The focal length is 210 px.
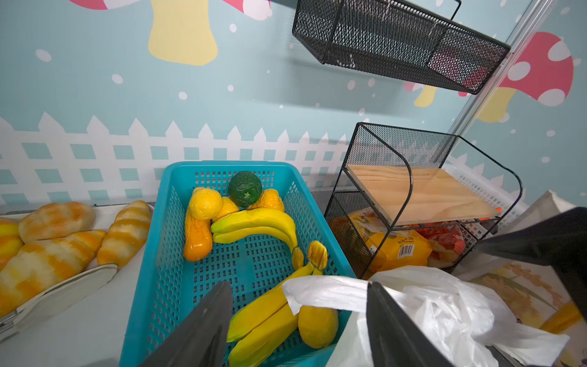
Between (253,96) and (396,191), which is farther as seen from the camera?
(253,96)

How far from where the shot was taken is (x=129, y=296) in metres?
0.301

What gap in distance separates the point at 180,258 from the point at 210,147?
22.9cm

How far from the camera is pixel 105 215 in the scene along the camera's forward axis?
0.384 m

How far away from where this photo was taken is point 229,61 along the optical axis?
39.0 cm

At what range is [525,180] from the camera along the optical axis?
58.9 centimetres

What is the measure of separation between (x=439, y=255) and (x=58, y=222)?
0.662 meters

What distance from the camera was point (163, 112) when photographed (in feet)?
1.299

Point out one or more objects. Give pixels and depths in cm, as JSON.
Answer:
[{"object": "yellow packet", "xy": [397, 250], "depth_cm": 35.8}]

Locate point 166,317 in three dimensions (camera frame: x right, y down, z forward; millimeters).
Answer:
(-159, 160, 250)

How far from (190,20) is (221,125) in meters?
0.176

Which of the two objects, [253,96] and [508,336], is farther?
[253,96]

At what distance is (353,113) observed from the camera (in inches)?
21.85

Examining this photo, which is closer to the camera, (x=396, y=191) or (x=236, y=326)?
(x=236, y=326)

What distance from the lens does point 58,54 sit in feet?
1.003

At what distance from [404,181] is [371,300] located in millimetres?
382

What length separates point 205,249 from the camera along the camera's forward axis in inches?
13.83

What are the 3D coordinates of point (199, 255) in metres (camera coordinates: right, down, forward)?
(-0.165, 0.124, 0.345)
